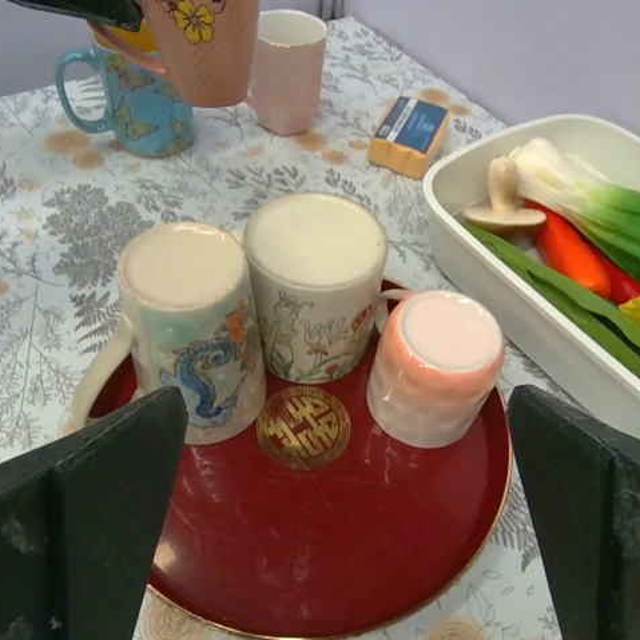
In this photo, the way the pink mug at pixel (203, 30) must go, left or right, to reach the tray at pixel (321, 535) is right.
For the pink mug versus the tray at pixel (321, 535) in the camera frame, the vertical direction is up.
